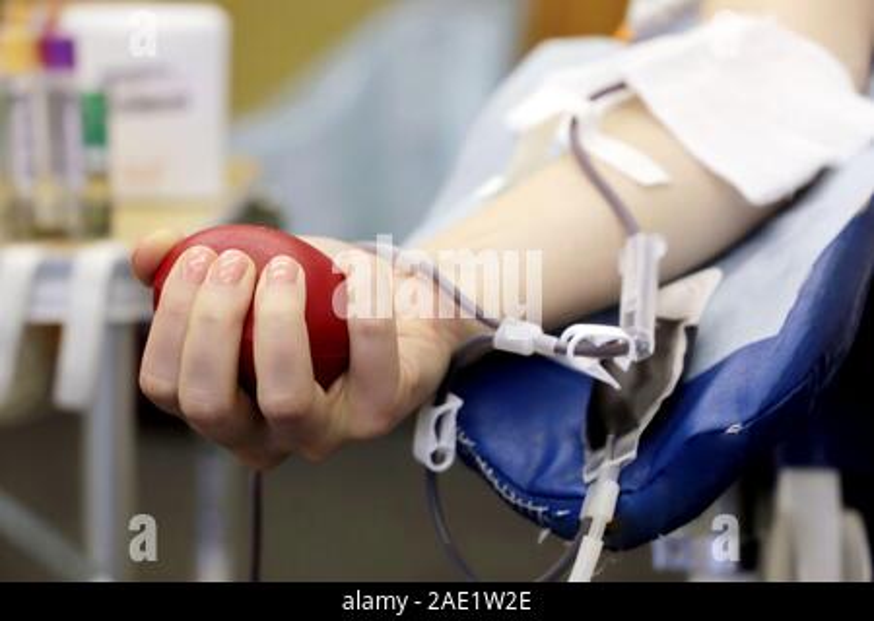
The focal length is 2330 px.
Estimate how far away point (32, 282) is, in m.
1.24
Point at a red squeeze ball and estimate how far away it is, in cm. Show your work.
Position in the image: (317, 294)
Edges: (202, 231), (348, 352)
Size in the image = √((348 - 202)² + (352 - 231)²) = 190 px
True size ≈ 5.6 cm
Depth = focal length × true size / size in the image = 2330 × 5.6 / 190 = 68.7 cm
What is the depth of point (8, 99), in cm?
132.9
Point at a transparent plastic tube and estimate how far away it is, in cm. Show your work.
Position in the image: (63, 140)
Edges: (59, 35), (65, 235)
Size in the image = √((65 - 59)² + (235 - 35)²) = 200 px
True size ≈ 11.3 cm
Depth = focal length × true size / size in the image = 2330 × 11.3 / 200 = 131.6 cm
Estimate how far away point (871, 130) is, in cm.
82.8
